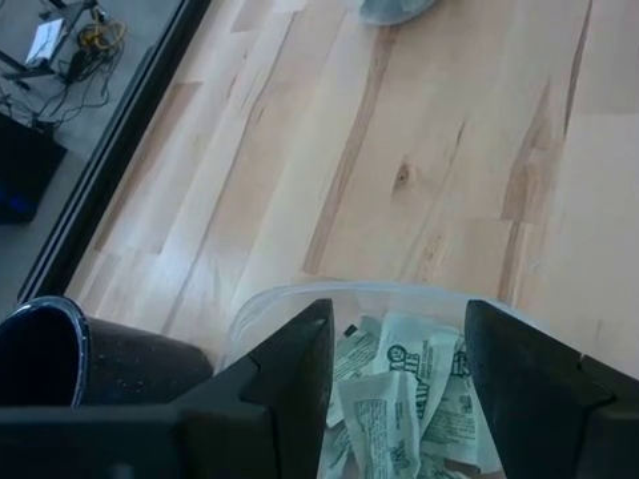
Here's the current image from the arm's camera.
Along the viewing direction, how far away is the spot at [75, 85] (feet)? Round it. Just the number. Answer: 9
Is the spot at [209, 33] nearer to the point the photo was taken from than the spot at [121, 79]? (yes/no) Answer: yes
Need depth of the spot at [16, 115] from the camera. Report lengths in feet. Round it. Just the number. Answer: 9
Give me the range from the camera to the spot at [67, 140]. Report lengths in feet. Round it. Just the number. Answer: 8
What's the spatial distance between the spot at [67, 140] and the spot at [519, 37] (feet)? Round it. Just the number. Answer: 9
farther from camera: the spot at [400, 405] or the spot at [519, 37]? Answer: spot at [519, 37]
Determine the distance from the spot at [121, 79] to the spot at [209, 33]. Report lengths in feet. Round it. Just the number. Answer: 8
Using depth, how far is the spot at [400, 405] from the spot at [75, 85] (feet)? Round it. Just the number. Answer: 10
